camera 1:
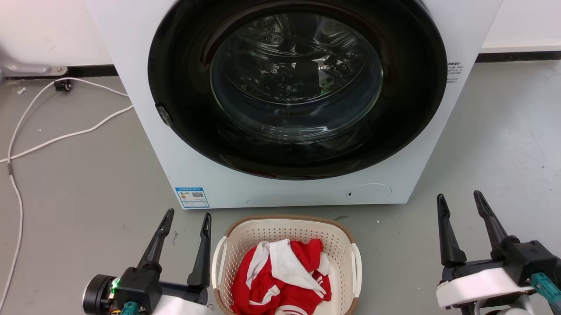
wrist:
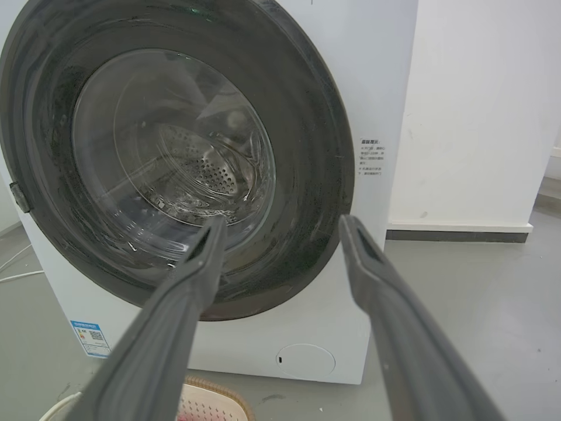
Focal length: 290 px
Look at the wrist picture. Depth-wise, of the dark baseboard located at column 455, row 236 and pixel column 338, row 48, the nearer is pixel column 338, row 48.
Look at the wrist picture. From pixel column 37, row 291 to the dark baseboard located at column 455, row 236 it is 57.8 inches.
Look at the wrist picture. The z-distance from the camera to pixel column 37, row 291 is 36.3 inches.
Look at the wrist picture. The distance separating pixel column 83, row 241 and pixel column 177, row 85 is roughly 11.6 inches.
